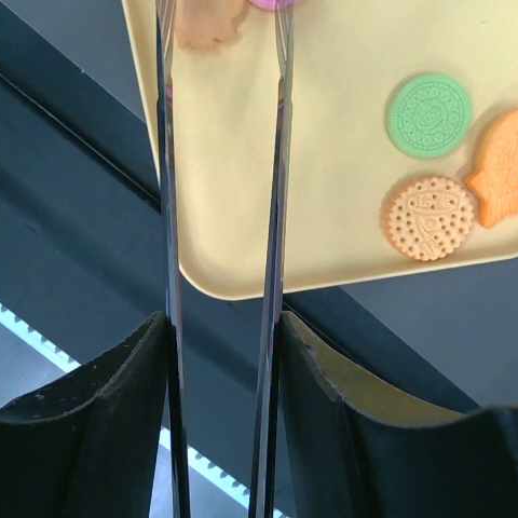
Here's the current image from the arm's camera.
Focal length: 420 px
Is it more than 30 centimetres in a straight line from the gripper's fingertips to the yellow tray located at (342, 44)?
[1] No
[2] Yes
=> 1
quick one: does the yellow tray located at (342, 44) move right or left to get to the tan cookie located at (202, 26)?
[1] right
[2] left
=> 2
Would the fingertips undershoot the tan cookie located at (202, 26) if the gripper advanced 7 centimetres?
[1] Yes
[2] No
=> 1
